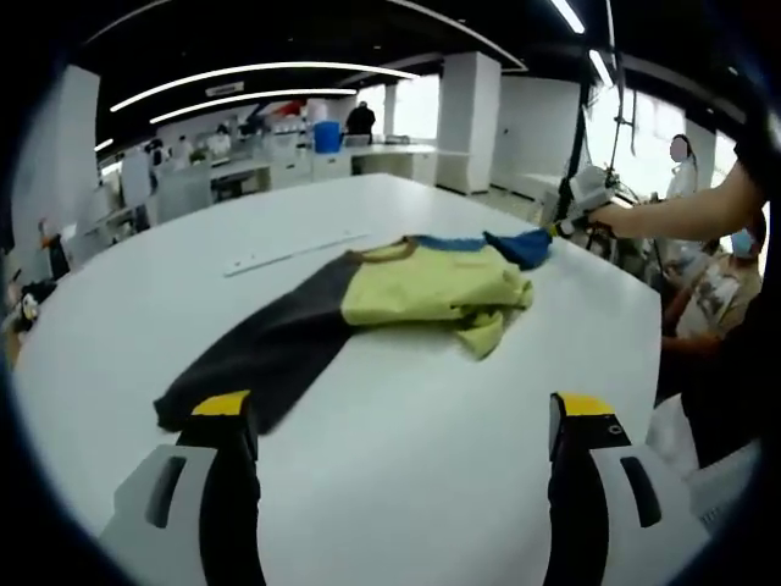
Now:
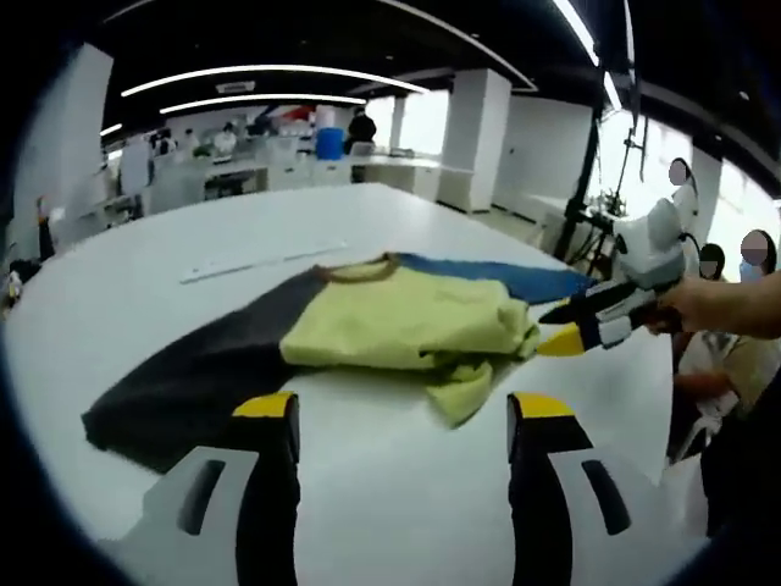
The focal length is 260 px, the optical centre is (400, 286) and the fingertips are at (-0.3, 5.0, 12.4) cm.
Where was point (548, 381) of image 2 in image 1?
[546, 326]
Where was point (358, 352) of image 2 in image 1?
[405, 309]
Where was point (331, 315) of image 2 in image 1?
[374, 286]
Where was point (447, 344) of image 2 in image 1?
[469, 299]
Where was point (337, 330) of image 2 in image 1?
[384, 296]
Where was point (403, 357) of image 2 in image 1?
[438, 310]
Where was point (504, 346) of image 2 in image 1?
[510, 298]
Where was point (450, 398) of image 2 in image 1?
[474, 338]
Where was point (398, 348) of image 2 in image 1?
[434, 304]
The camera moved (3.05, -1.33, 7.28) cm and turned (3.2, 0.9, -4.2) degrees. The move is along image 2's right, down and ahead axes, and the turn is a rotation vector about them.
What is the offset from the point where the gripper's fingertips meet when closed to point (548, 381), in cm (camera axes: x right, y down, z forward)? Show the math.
Same point in image 1: (546, 326)
Lens distortion: too large to triangulate
Depth ≈ 22.3 cm
Right of the camera ≈ 15.3 cm
Down from the camera ≈ 9.8 cm
Offset = (right, down, depth) - fingertips = (15.3, 9.8, 22.3) - (-0.3, 5.0, 12.4) = (15.6, 4.8, 9.9) cm
Would the fingertips close on that exact spot? no
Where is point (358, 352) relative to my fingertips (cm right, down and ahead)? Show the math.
Same point in image 1: (405, 309)
Lens distortion: small
Without the rotation = (405, 309) rotated by (-3.2, -0.9, 4.2) degrees = (399, 324)
Disparity in x = 399 - 358 = 41 px
Pixels from centre = 399 - 400 = -1 px
Depth = (focal length × move right - pixels from centre × move ahead) / disparity = (260 × 3.05 - (-1) × 7.28) / 41 = (793 - (-7.28)) / 41 = 800.28 / 41 = 19.5 cm
Right of the camera ≈ -3.3 cm
Down from the camera ≈ 5.1 cm
Offset = (right, down, depth) - fingertips = (-3.3, 5.1, 19.5) - (-0.3, 5.0, 12.4) = (-3.0, 0.1, 7.1) cm
Would the fingertips close on that exact spot? no
